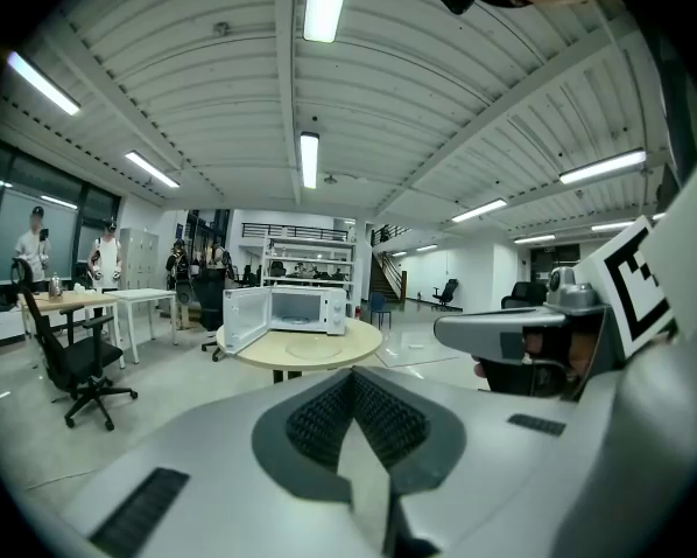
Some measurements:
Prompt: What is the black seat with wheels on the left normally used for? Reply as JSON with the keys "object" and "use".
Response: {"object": "office chair", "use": "sitting at a desk or table"}

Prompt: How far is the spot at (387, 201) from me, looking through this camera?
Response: 12.0 feet

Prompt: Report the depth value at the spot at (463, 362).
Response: 7.2 feet

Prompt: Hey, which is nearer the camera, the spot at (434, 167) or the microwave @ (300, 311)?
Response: the microwave @ (300, 311)

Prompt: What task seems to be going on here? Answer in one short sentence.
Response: A gripper seems to be used for a task involving the open microwave on the round table.

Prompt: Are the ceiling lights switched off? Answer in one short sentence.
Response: No, the ceiling lights are on.

